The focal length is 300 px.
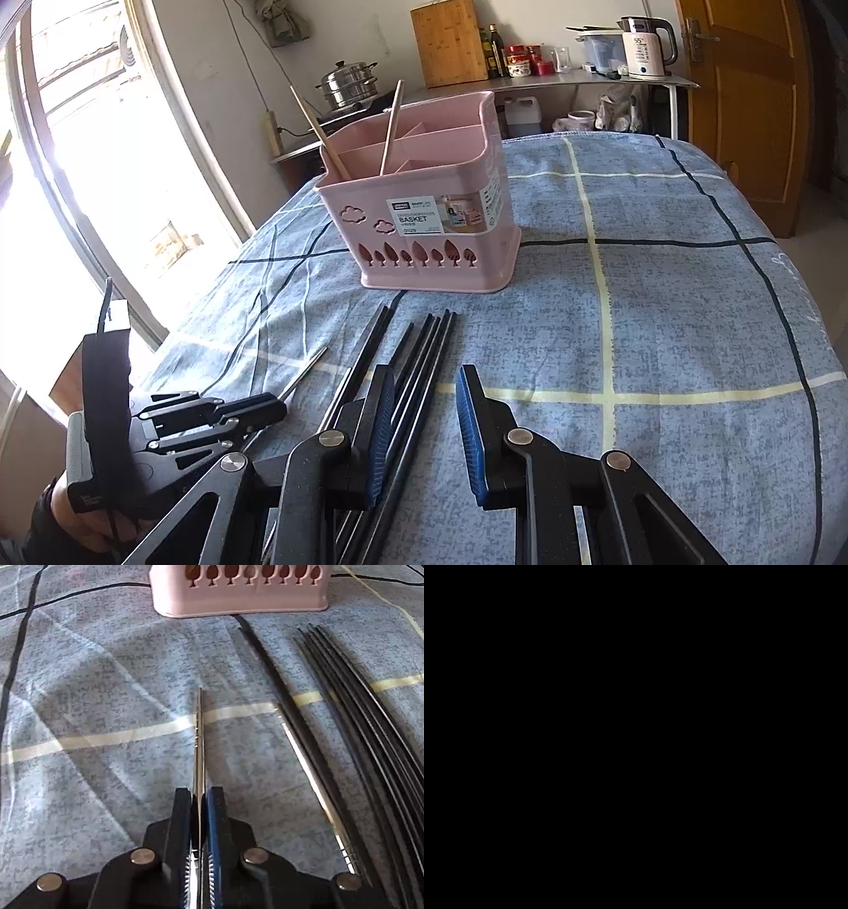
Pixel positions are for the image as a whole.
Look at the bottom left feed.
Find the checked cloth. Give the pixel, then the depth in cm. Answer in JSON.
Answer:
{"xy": [4, 774], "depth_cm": 12.6}

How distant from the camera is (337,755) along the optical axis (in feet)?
0.479

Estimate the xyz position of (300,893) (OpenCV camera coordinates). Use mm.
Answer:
(23, 40, 66)

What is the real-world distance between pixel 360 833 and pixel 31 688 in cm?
19.4

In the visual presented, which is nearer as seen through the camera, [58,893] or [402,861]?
[58,893]

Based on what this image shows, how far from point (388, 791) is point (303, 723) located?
5.9 centimetres

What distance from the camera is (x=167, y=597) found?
20.1 cm

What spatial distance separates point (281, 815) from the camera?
12.7 centimetres

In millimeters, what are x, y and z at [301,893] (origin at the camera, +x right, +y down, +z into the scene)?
(23, 39, 66)

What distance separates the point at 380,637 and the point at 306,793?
0.161 meters

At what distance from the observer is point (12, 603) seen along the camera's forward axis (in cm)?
21.4

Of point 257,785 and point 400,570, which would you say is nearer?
point 257,785

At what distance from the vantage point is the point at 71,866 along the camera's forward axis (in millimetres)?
107

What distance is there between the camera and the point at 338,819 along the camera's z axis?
126 millimetres

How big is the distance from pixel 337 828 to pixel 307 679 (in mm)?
90

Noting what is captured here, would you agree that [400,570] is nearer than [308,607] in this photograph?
No

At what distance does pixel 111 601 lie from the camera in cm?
21.4

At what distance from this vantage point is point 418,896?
10.4 centimetres
